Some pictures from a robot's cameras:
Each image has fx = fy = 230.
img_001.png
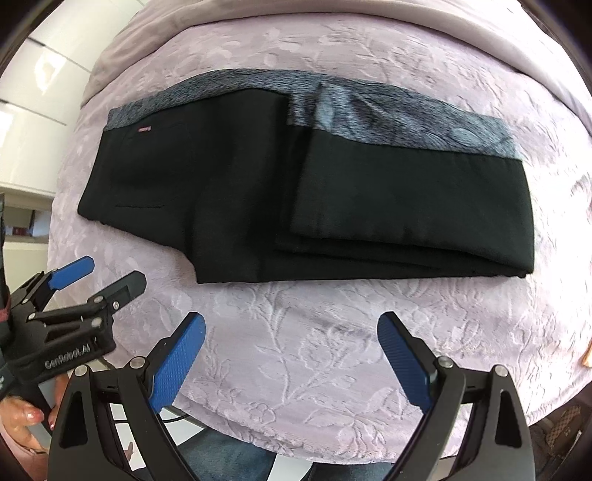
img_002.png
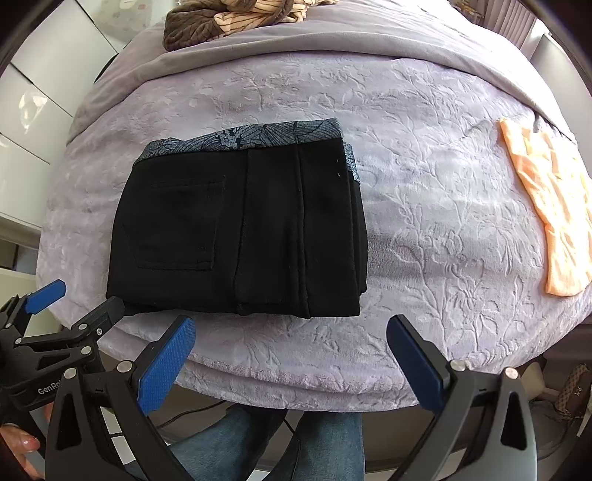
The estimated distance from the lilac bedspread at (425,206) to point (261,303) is 21 cm.
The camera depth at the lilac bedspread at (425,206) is 23 cm.
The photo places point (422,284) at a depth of 21 cm.
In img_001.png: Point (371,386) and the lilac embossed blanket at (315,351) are 6 cm apart.
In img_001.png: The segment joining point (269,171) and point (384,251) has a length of 11 cm.
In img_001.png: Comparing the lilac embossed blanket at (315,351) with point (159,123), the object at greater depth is point (159,123).
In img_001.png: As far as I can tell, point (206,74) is 18 cm from the camera.
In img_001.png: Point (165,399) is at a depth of 6 cm.
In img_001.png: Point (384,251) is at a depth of 15 cm.
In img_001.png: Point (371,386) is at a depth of 16 cm.
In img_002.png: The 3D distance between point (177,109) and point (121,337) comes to 39 cm.
